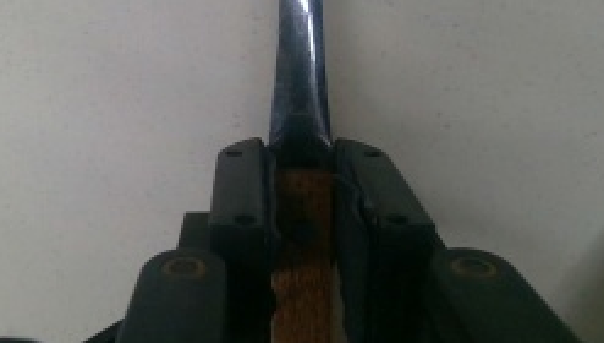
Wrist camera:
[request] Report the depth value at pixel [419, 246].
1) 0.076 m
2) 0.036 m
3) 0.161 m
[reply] 1
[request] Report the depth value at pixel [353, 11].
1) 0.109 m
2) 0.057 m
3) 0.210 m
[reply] 1
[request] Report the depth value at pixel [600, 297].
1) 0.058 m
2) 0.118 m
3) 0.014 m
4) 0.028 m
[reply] 2
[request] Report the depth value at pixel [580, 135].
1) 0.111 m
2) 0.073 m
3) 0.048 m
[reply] 1
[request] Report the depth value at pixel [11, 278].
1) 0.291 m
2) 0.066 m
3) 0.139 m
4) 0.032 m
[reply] 3
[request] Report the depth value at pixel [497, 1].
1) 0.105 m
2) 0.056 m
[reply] 1
